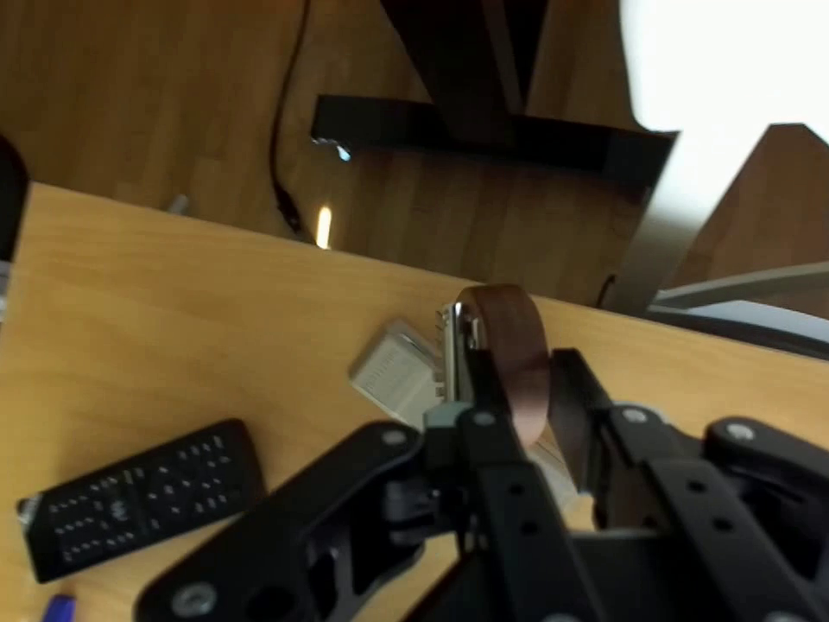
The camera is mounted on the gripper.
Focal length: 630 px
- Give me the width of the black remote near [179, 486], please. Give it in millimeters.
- 53 mm
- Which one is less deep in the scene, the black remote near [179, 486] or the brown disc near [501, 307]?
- the brown disc
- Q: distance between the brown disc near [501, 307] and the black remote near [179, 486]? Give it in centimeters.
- 27.4 cm
